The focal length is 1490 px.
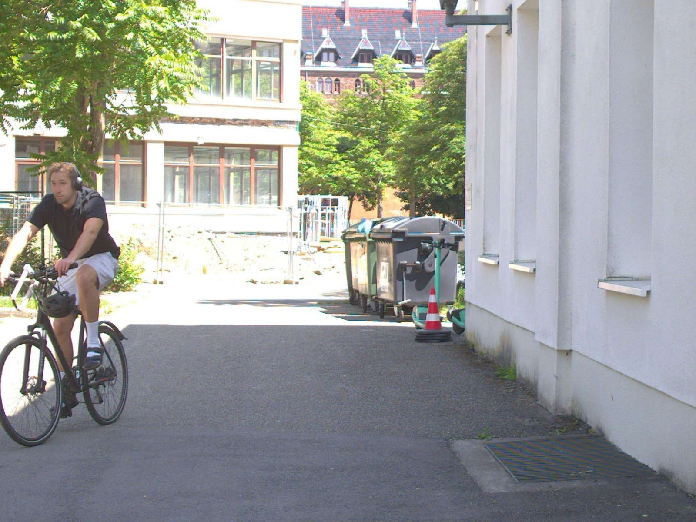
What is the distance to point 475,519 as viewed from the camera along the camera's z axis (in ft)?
24.2

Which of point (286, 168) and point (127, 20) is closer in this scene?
point (127, 20)

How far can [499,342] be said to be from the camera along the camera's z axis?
1496 cm

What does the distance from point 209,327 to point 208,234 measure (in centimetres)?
2829

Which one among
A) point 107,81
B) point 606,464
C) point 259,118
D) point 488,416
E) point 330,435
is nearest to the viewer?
point 606,464

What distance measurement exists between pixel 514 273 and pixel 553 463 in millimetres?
5060

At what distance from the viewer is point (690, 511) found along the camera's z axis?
7335 mm

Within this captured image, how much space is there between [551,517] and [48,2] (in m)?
26.2

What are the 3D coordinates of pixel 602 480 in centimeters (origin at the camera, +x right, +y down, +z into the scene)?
(143, 122, 836)

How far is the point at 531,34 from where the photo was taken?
1313 centimetres

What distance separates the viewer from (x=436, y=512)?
7.48 m

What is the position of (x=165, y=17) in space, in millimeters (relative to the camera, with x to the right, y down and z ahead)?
(-3347, -4447, 27418)

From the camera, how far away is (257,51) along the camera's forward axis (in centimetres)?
6409

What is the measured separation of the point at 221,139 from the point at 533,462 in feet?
164

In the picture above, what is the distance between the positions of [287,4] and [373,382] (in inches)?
1876

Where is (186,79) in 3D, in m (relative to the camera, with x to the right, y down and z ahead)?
(-2.83, -3.16, 26.15)

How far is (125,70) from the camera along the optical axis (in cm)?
2623

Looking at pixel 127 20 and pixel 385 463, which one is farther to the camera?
pixel 127 20

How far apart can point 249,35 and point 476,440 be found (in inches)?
1973

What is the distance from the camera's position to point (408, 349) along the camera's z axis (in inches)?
636

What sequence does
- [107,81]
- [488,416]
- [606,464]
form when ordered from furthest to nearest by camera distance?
[107,81]
[488,416]
[606,464]

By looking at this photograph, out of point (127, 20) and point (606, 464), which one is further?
point (127, 20)

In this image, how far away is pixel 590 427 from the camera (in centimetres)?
1018
